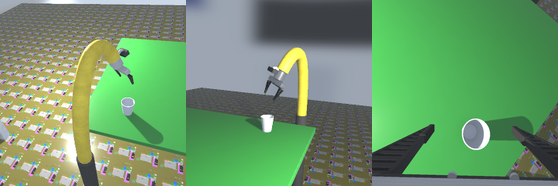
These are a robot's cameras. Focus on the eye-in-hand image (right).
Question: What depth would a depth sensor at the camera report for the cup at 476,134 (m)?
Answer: 0.341 meters.

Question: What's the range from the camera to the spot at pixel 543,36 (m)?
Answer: 0.594 meters.

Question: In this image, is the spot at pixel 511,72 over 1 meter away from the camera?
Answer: No.

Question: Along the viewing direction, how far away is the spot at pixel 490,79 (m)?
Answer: 0.428 meters.

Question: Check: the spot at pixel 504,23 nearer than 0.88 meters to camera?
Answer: Yes.

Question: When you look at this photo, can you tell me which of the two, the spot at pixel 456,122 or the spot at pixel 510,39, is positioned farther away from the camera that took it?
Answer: The spot at pixel 510,39.

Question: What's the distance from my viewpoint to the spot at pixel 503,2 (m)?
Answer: 0.634 meters.

